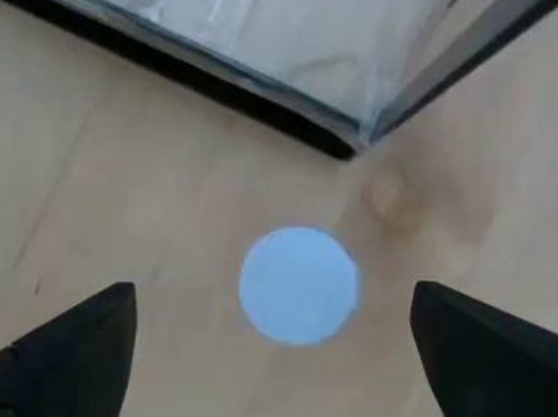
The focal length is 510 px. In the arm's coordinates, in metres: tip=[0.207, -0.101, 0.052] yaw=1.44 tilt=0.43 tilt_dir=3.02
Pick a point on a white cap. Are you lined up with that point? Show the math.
White cap: pixel (298, 285)
Going straight down, the gripper lands at: (269, 308)
Error right in the picture: about 0.006 m
Error up in the picture: about 0.005 m
Picture right, in the arm's axes = (cos(yaw), sin(yaw)) = (cos(1.44), sin(1.44)) = (0.130, 0.991)
Picture up, in the arm's axes = (-sin(yaw), cos(yaw)) = (-0.991, 0.130)
Move = error right * picture right + error up * picture up = 0.006 * (0.130, 0.991) + 0.005 * (-0.991, 0.130) = (-0.004, 0.007) m
Target = tip + move = (0.207, -0.101) + (-0.004, 0.007) = (0.203, -0.094) m
Length of the move = sqrt((-0.004)^2 + 0.007^2) = 0.008 m
Lined up (within 0.02 m)? 0.008 < 0.02, so yes
